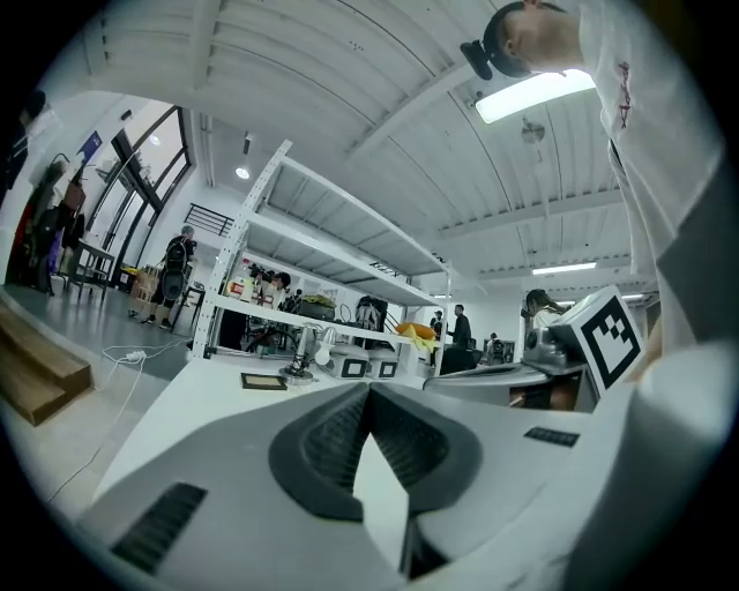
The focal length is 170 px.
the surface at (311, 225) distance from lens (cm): 143.5
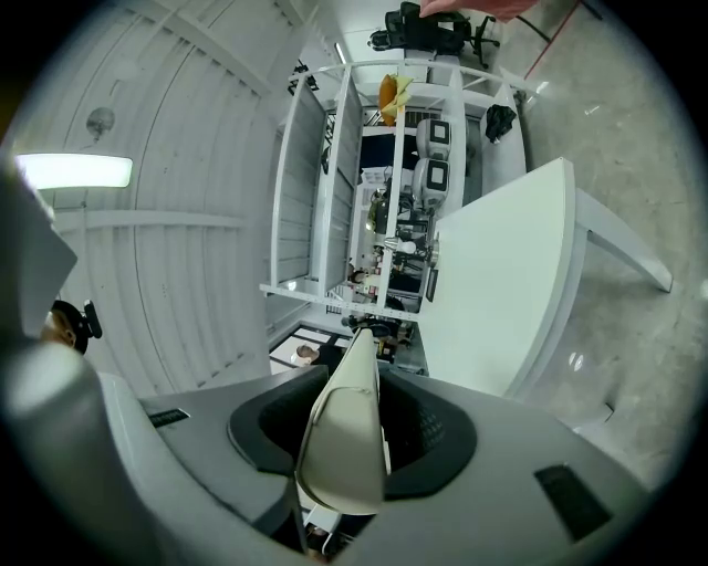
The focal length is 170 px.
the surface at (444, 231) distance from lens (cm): 65.5
